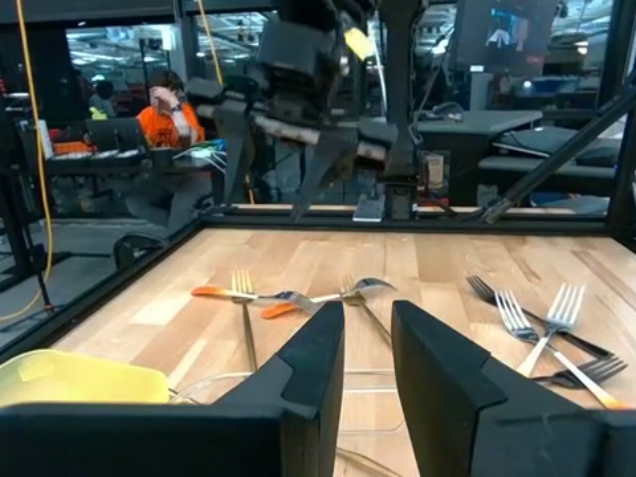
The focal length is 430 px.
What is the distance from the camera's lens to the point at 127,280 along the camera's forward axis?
580 mm

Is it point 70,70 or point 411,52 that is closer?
point 411,52

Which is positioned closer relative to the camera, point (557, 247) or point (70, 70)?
point (557, 247)

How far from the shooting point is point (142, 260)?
0.627 m

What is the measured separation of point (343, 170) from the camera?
1.230ft

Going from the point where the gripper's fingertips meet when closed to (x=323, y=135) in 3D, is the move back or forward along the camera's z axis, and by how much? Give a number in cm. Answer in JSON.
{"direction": "forward", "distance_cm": 23.6}

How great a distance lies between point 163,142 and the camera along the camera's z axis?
247.2 cm

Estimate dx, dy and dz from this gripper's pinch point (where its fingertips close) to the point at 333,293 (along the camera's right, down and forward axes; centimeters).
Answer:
(0.7, 4.9, 42.7)

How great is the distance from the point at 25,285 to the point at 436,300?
321.5cm

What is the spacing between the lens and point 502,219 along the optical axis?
29.55 inches

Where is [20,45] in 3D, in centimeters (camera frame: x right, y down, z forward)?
(-243.0, -157.4, 352.9)

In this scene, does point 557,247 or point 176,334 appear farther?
point 557,247

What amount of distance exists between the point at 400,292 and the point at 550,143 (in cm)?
80.3

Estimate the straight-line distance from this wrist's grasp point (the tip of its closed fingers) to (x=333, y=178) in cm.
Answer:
27.2

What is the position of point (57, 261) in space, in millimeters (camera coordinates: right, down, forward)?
(-1960, 176, 3240)

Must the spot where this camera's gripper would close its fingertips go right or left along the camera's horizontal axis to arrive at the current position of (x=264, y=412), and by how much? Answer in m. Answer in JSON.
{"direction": "left", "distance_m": 0.017}

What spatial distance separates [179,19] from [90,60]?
0.877m

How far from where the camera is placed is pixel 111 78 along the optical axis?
3.730 m

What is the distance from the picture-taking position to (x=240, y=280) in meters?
0.584

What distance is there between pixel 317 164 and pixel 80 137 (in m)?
2.912

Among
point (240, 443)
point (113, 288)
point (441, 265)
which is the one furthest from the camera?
point (441, 265)

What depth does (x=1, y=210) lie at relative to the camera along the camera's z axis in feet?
9.084

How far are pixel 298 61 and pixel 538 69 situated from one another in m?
1.245

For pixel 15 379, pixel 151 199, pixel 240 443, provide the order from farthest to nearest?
pixel 151 199, pixel 15 379, pixel 240 443

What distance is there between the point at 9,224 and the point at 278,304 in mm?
3033

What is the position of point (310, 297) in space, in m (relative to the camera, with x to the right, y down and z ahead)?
(-0.009, 0.072, 0.526)

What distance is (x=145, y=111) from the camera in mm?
2467
